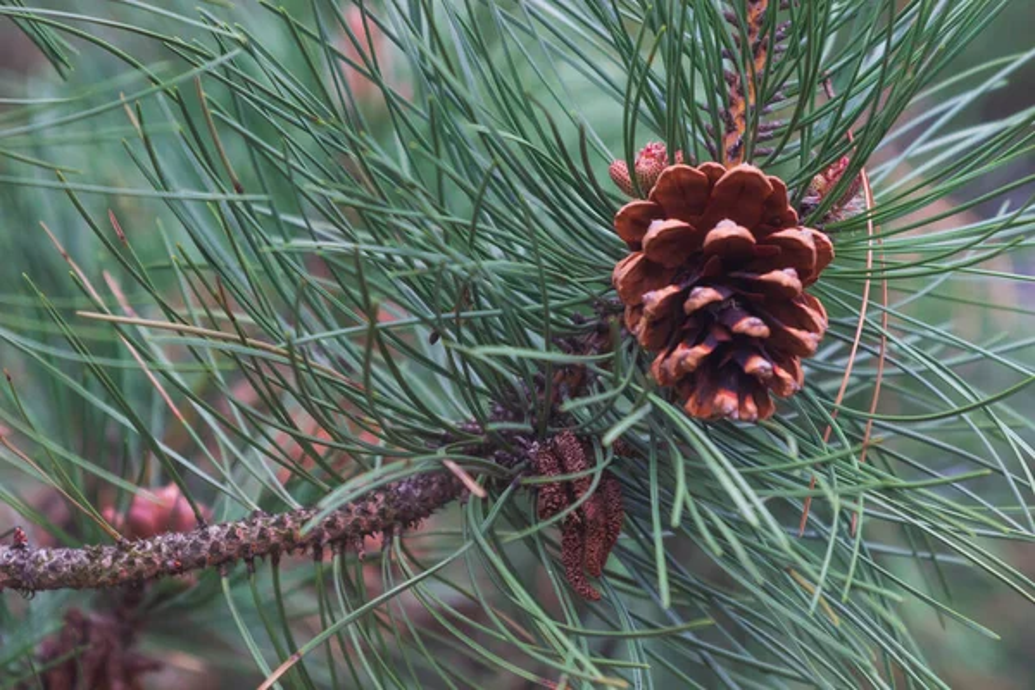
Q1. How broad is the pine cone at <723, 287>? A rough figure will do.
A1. Around 2 inches

